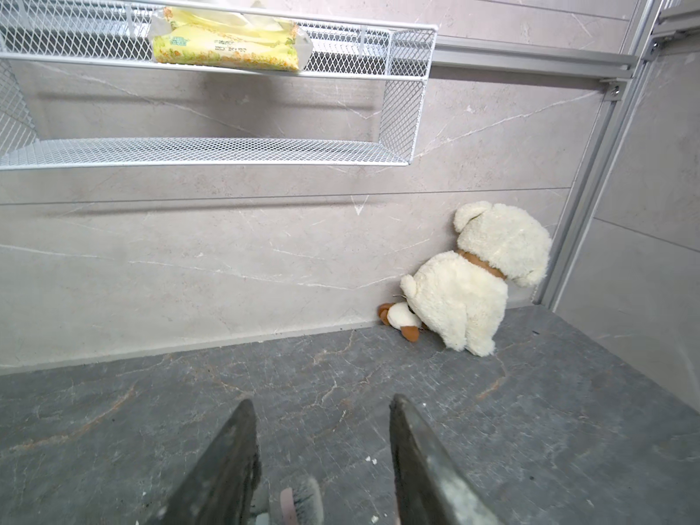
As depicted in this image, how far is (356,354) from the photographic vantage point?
487 mm

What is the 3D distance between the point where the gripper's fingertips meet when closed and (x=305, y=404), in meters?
0.331

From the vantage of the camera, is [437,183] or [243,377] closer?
[243,377]

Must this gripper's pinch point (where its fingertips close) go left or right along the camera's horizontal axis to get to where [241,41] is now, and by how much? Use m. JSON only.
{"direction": "left", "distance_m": 0.086}

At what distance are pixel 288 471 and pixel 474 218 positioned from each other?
0.437 metres

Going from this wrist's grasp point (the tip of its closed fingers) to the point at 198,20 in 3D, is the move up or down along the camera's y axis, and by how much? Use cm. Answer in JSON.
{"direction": "up", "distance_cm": 24.4}

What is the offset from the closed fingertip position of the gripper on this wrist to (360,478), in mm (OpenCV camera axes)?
(18, 170, 230)

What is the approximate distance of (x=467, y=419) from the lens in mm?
406

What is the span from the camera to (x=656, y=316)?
21.43 inches

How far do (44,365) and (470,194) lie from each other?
2.456 ft

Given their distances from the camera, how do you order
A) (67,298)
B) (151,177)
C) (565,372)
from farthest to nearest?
(565,372) > (67,298) > (151,177)

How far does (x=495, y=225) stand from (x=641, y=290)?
301mm

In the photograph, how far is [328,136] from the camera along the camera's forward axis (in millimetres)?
424

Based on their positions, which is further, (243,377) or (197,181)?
(243,377)

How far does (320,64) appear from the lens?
1.170 feet

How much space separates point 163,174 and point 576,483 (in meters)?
0.602

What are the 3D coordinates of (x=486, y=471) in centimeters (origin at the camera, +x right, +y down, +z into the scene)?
(14.9, 21.7, 35.0)

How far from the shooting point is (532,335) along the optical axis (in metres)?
0.572

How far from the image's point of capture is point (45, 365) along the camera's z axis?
42.1 cm

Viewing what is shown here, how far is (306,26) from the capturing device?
33.5 cm

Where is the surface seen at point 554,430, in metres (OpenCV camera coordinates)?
(0.256, 0.198, 0.406)

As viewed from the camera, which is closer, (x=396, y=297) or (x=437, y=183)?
(x=437, y=183)

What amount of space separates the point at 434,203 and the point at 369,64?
0.789ft

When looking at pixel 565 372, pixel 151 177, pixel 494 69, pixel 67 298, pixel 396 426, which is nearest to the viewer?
pixel 396 426

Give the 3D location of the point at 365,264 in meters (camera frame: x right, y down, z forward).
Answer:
(0.026, 0.003, 0.536)

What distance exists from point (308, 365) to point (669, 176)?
0.633m

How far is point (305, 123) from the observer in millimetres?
406
